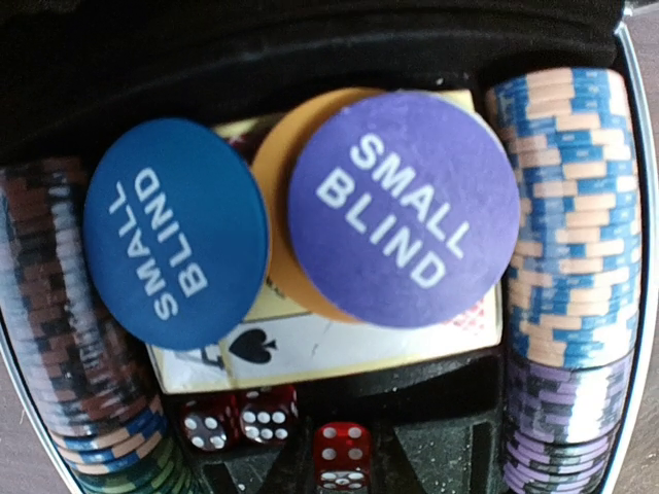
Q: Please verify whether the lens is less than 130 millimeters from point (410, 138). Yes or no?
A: Yes.
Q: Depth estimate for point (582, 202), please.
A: Approximately 61 millimeters.
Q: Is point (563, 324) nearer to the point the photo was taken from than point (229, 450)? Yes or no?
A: Yes.
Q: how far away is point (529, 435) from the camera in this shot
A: Approximately 79 millimeters.
